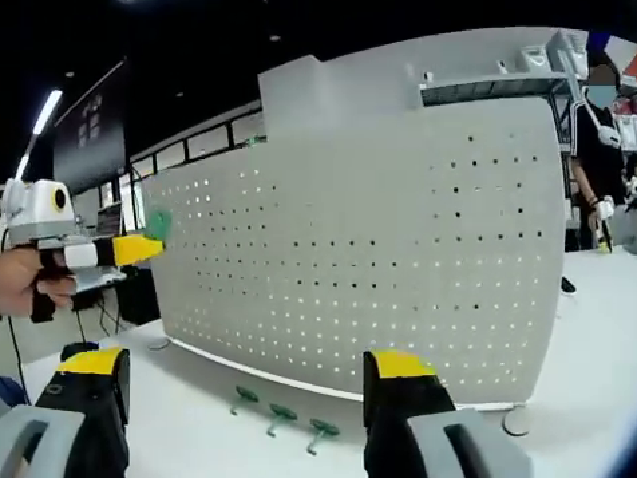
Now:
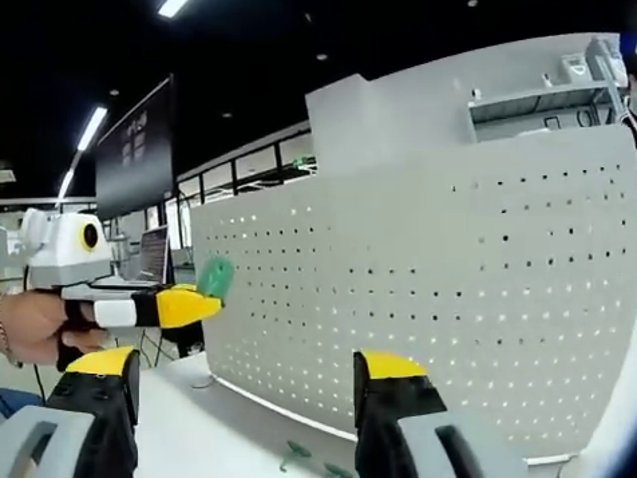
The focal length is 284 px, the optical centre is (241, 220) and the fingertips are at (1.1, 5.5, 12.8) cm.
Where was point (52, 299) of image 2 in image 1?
[30, 251]
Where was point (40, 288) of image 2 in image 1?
[20, 244]
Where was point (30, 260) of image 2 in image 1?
[9, 223]
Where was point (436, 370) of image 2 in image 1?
[380, 334]
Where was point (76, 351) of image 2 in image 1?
[48, 299]
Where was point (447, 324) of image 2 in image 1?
[387, 291]
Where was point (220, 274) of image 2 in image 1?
[161, 220]
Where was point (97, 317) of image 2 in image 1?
[66, 261]
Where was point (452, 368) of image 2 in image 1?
[394, 332]
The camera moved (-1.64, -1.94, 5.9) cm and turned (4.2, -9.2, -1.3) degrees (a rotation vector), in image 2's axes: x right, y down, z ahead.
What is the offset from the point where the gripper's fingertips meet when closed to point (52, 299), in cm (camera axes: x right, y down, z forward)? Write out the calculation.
Same point in image 1: (30, 251)
Lens distortion: too large to triangulate
Estimated depth ≈ 19.5 cm
Right of the camera ≈ -16.0 cm
Down from the camera ≈ 6.6 cm
Offset = (right, down, depth) − fingertips = (-16.0, 6.6, 19.5) − (1.1, 5.5, 12.8) = (-17.1, 1.1, 6.7) cm
Would closing now pinch that exact spot? no
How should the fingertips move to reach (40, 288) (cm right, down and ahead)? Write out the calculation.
Same point in image 1: (20, 244)
Lens distortion: too large to triangulate
Estimated depth ≈ 20.0 cm
Right of the camera ≈ -17.8 cm
Down from the camera ≈ 6.0 cm
Offset = (right, down, depth) − fingertips = (-17.8, 6.0, 20.0) − (1.1, 5.5, 12.8) = (-18.9, 0.5, 7.2) cm
Would closing now pinch that exact spot? no
